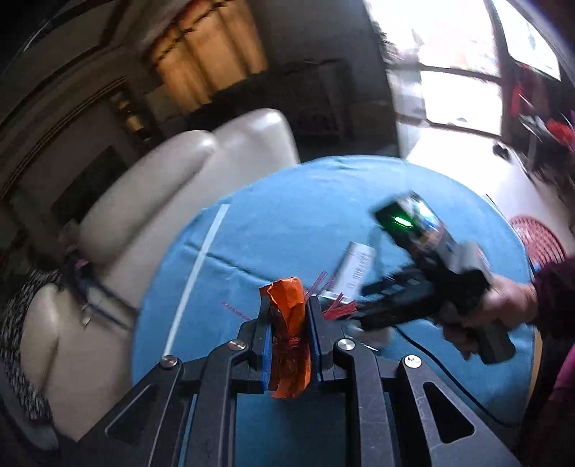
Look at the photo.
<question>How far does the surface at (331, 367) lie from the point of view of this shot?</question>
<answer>2.8 inches</answer>
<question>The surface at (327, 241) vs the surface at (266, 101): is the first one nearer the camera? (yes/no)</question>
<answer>yes</answer>
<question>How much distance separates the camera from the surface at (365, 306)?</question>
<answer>7.3 inches</answer>
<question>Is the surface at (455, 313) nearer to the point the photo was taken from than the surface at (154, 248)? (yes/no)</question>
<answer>yes</answer>
